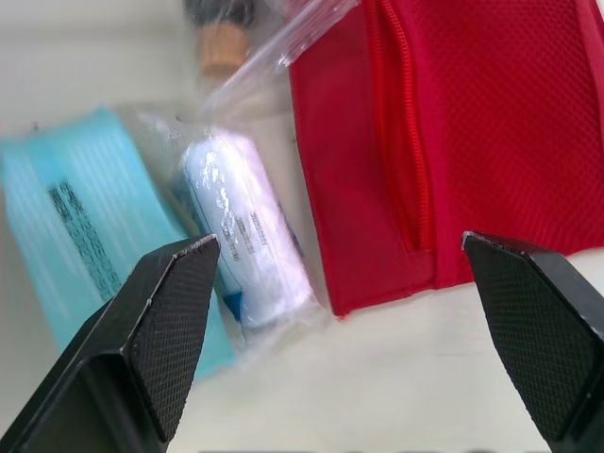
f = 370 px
The spot at <503, 238> vs the spot at <95, 218>, which is nearer the lens?
the spot at <503, 238>
How far into the scene is the spot at <161, 346>, counting from the camera?
approx. 2.5 inches
What's the z-distance of the spot at <298, 243> from the camera?
approx. 5.7 inches
